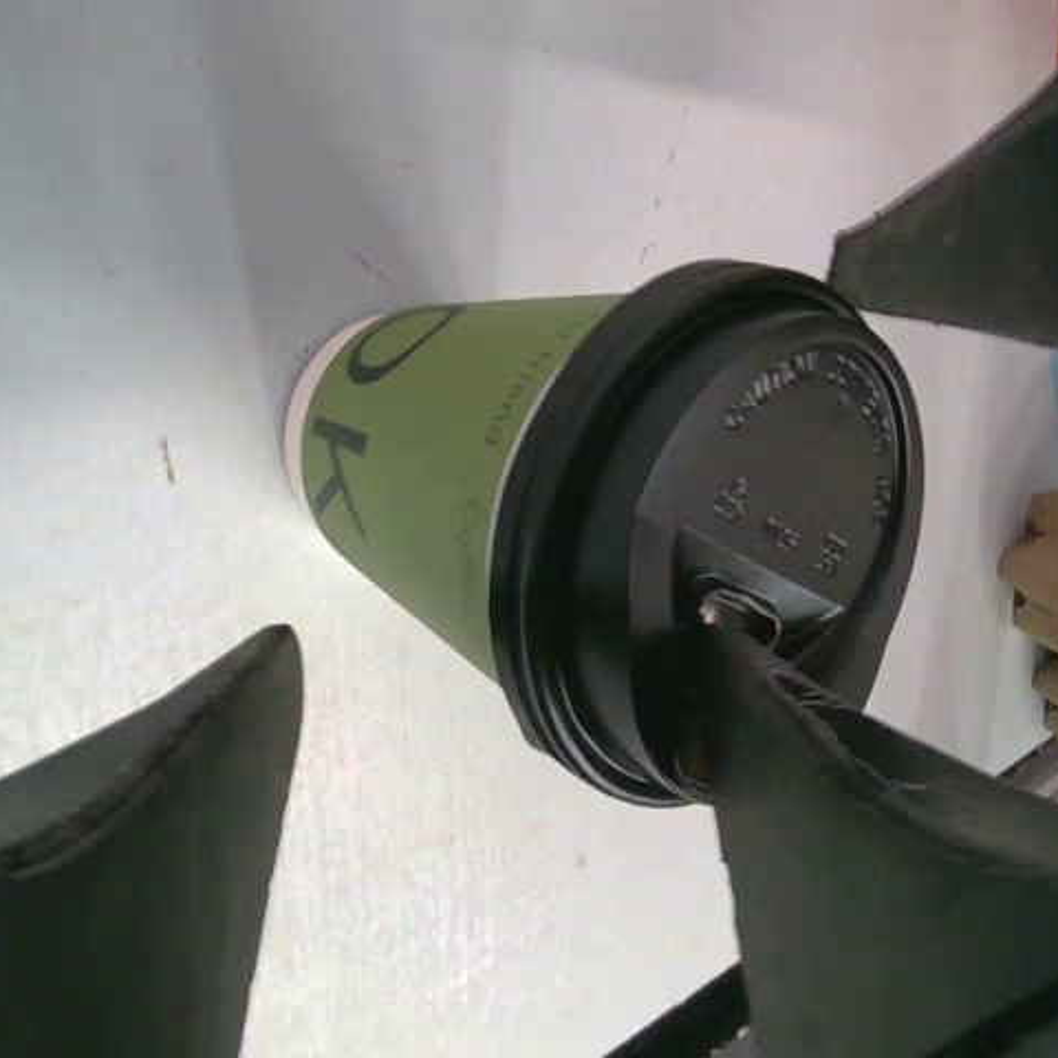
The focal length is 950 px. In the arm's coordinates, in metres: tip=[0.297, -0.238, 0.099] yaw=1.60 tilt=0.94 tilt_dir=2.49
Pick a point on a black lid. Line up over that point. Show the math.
Black lid: at (713, 474)
Where the gripper would land: (497, 645)
Gap right in the image ≈ 0.019 m
Gap up in the image ≈ 0.028 m
Image right, in the arm's axes = (cos(yaw), sin(yaw)) = (cos(1.60), sin(1.60)) = (-0.029, 1.000)
Image up, in the arm's axes = (-sin(yaw), cos(yaw)) = (-1.000, -0.029)
Move = gap right × image right + gap up × image up = 0.019 × (-0.029, 1.000) + 0.028 × (-1.000, -0.029) = (-0.029, 0.018) m
New position = tip + move = (0.297, -0.238) + (-0.029, 0.018) = (0.268, -0.220) m
Distance to move = √((-0.029)² + 0.018²) = 0.034 m
Lined up before the move (within 0.02 m)? 0.034 ≥ 0.02, so no
